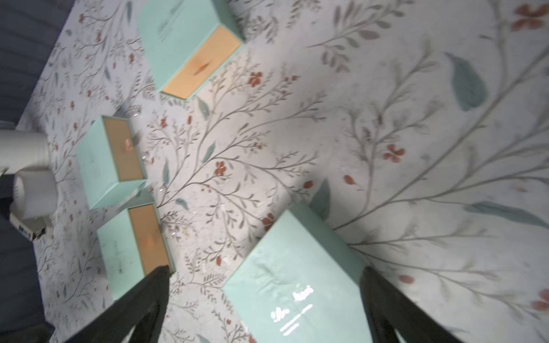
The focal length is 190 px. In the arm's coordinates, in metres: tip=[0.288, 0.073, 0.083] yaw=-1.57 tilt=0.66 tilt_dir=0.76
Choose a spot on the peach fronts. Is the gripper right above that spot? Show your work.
Peach fronts: at (149, 237)
Spot straight below the gripper: (294, 249)
Gap right in the image: about -0.196 m
Gap up in the image: about -0.031 m (measured parallel to the ground, though from here the point appears above the landing spot)
Image right, in the arm's axes = (cos(yaw), sin(yaw)) = (cos(-1.57), sin(-1.57)) = (0.001, -1.000)
Image up, in the arm's axes = (-sin(yaw), cos(yaw)) = (1.000, 0.001)
Move = gap right * image right + gap up * image up = -0.196 * (0.001, -1.000) + (-0.031) * (1.000, 0.001) = (-0.031, 0.196) m
Goal = tip + move = (0.288, 0.073) + (-0.031, 0.196) = (0.257, 0.269) m
Distance to move = sqrt((-0.031)^2 + 0.196^2) = 0.198 m
Lined up (within 0.02 m)? 0.198 >= 0.02, so no
